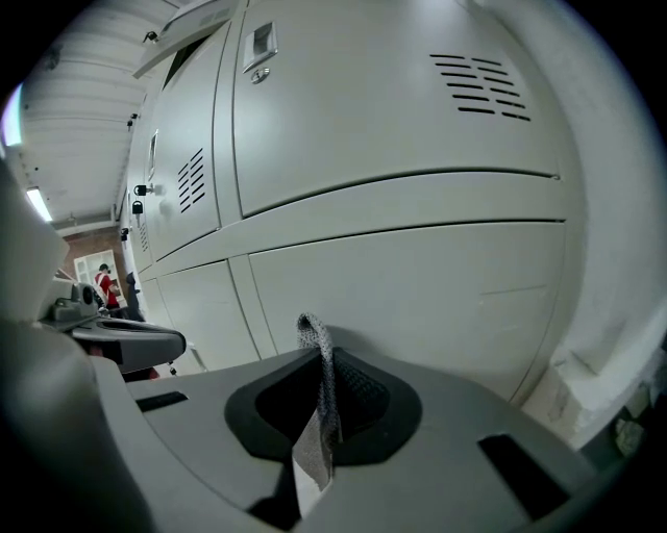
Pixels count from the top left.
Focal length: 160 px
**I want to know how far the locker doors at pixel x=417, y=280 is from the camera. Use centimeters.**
9.2 centimeters

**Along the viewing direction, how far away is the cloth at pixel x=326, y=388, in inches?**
3.7 inches

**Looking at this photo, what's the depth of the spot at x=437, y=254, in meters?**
0.085 meters

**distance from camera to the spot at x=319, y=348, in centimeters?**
10.2 centimeters

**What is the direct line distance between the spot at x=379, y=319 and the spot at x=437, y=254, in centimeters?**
5.7 centimeters

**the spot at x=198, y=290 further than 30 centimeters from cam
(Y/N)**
N

